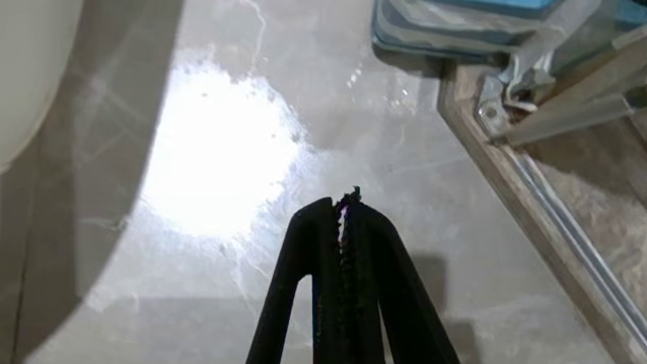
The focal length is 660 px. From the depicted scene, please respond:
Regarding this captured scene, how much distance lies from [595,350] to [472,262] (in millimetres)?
125

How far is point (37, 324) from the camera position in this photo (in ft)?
1.793

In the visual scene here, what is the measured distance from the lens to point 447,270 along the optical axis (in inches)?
21.80

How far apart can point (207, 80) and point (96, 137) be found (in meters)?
0.109

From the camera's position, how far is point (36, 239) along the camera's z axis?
55.3cm

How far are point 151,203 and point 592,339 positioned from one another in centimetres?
38.9

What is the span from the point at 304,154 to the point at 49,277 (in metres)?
0.248

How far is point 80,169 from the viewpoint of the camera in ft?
1.839

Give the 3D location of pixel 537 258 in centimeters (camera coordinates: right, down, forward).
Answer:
(17.9, 6.5, 55.9)

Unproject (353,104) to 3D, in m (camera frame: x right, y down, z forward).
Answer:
(0.024, -0.065, 0.574)

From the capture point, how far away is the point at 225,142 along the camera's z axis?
0.565 meters

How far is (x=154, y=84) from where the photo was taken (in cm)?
57.1

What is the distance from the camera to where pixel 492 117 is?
519mm

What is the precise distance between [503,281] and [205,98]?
298 mm

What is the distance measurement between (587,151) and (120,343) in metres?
0.415

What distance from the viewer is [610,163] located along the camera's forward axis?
1.728ft

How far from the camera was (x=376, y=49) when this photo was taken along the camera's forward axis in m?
0.581

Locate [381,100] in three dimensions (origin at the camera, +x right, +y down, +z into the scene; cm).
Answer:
(4.8, -6.8, 57.5)
